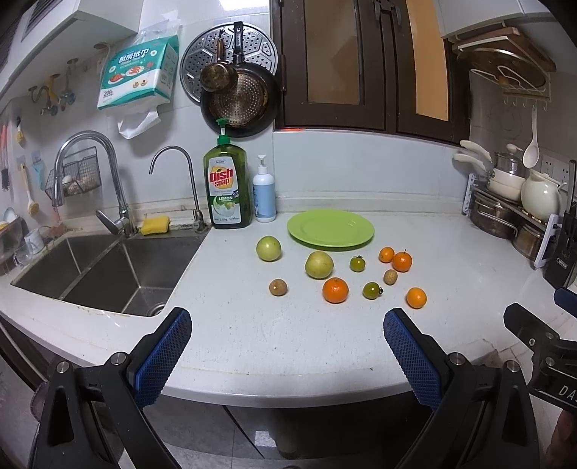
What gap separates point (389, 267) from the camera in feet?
1.449

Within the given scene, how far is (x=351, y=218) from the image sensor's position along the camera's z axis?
24.99 inches

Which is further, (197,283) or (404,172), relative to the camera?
(404,172)

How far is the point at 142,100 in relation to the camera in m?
0.470

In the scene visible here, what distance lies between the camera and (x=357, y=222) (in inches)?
24.26

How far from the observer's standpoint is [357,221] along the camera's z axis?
61.6 cm

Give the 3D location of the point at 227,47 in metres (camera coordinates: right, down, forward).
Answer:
(-0.173, -0.544, 0.494)

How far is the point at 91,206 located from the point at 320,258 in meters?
0.933

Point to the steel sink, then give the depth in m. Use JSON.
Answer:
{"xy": [101, 274], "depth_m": 0.517}

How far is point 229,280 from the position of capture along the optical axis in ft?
1.375

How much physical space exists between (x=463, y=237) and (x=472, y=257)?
124mm

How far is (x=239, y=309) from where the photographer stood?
350 millimetres

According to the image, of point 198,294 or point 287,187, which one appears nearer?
point 198,294

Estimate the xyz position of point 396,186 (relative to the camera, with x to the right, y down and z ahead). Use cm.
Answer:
(35.8, -16.1, 70.8)

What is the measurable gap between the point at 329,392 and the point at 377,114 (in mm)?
775

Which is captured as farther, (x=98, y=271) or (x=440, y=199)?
(x=440, y=199)

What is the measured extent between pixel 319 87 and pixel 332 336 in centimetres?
71.1

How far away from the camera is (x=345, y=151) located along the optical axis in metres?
0.660
